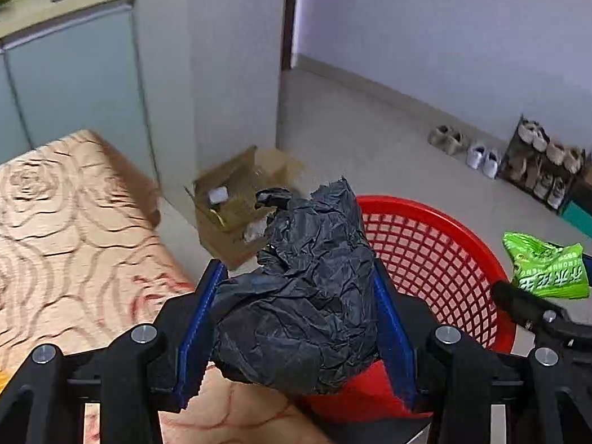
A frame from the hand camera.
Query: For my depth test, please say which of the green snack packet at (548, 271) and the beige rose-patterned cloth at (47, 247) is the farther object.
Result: The beige rose-patterned cloth.
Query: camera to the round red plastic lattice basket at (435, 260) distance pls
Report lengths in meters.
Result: Approximately 0.328 meters.
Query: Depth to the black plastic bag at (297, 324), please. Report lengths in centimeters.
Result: Approximately 9.0 centimeters.
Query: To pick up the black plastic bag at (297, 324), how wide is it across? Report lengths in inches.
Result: Approximately 1.8 inches.
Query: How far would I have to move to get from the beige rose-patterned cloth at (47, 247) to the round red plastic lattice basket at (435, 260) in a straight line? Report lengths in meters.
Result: Approximately 0.365 meters.
